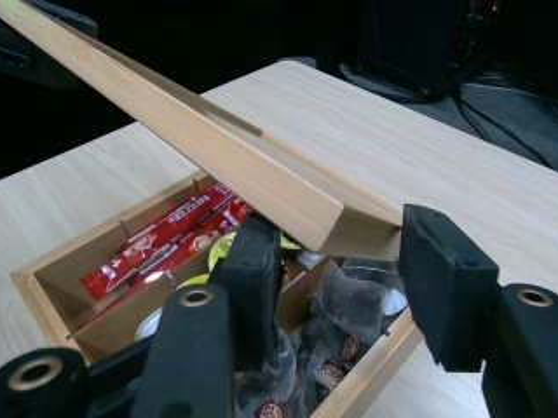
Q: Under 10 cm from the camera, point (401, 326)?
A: No
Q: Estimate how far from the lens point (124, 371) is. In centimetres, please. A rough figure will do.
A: About 7 cm
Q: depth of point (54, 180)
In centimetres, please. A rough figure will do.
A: About 47 cm
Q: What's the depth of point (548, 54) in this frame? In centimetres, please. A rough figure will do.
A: About 149 cm
